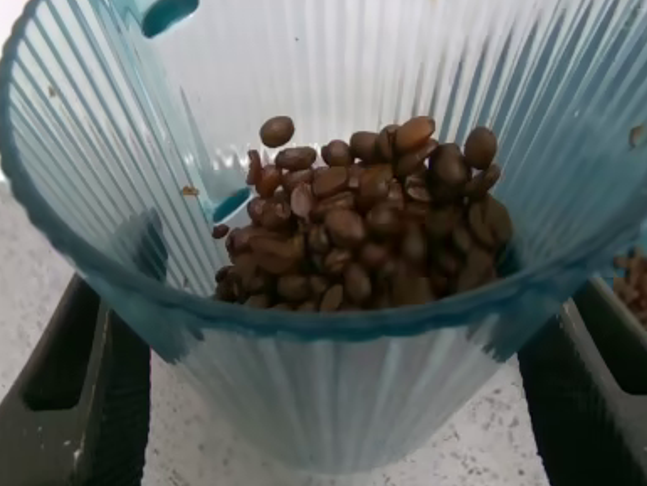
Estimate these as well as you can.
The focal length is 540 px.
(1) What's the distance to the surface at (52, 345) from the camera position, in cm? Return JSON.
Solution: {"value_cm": 8.2}
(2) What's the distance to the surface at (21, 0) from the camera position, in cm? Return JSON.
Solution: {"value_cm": 27.2}
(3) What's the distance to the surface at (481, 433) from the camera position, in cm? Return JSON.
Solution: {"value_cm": 26.5}
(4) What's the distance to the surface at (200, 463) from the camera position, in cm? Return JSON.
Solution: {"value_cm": 25.2}
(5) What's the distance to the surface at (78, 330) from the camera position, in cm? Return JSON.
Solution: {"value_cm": 8.6}
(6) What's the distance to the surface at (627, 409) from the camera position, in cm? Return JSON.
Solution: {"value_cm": 7.7}
